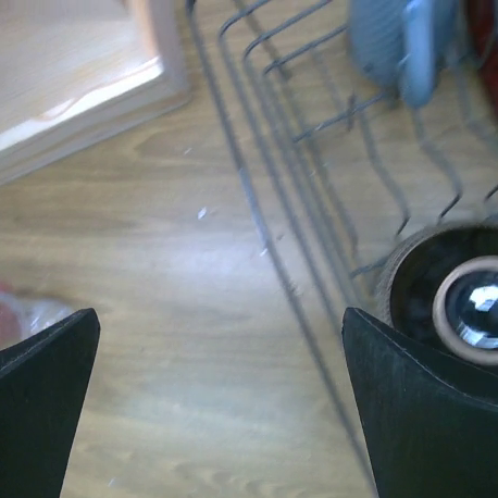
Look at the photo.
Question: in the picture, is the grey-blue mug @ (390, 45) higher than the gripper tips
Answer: Yes.

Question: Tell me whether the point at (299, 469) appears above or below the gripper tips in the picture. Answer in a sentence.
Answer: The point at (299, 469) appears below the gripper tips in the picture.

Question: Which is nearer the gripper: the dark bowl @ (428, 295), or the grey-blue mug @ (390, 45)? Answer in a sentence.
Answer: The hand is nearer to either the dark bowl @ (428, 295) or the grey-blue mug @ (390, 45), and that one is the dark bowl.

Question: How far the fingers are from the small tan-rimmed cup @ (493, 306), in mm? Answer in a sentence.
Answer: From the fingertips, the distance to the small tan-rimmed cup @ (493, 306) comes to 156mm.

